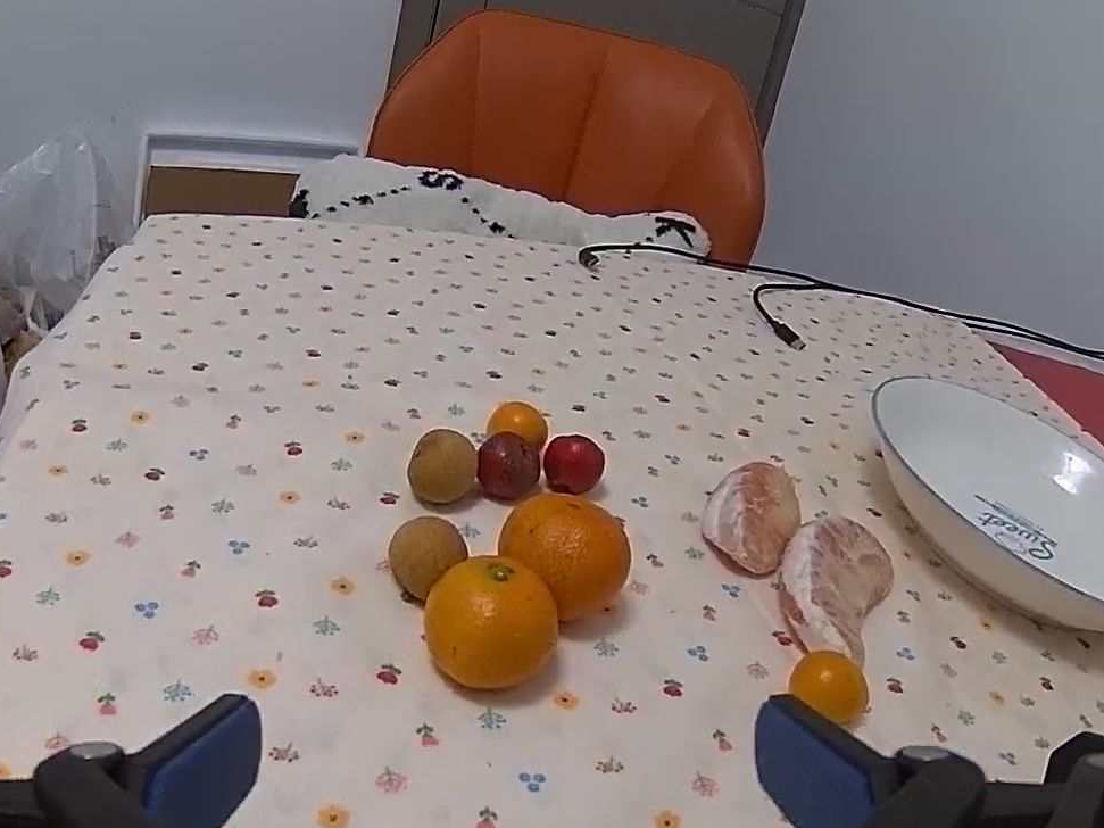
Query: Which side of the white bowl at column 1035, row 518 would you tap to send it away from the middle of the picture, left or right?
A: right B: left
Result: B
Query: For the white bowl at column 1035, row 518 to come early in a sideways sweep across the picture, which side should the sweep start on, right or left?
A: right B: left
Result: A
